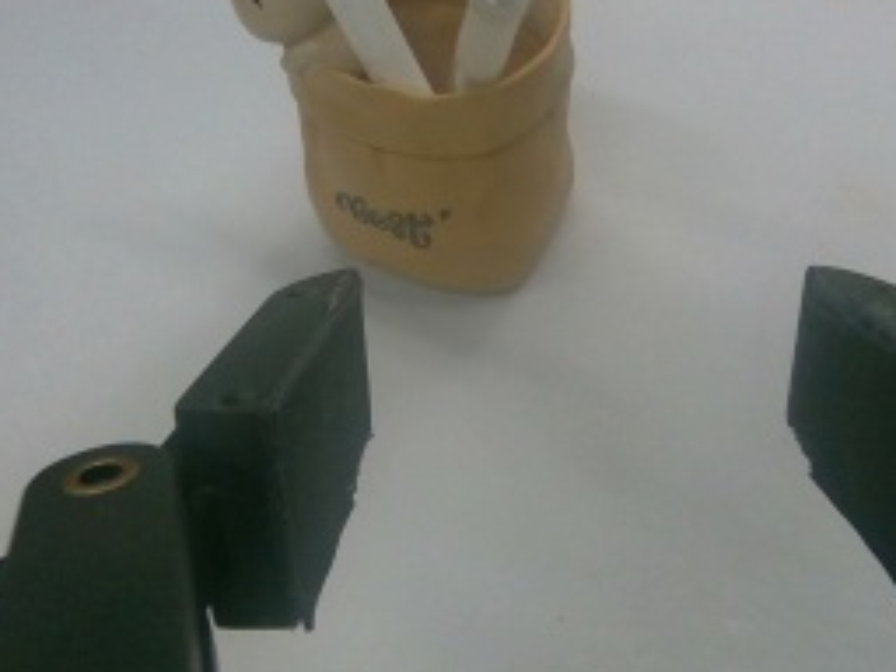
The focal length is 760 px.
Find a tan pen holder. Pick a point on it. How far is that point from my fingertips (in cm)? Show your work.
Where the fingertips would meet: at (587, 373), depth ≈ 11.2 cm
Tan pen holder: at (439, 169), depth ≈ 19.9 cm
Ahead = object depth − fingertip depth = 19.9 − 11.2 = 8.7 cm
Right of the fingertips ≈ -3.2 cm
Down from the fingertips ≈ -4.8 cm
Distance = √(ahead² + right² + down²) = √(8.7² + (-3.2)² + (-4.8)²) = 10.4 cm
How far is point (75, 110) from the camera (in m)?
0.31
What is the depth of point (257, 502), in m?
0.07
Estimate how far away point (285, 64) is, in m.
0.19
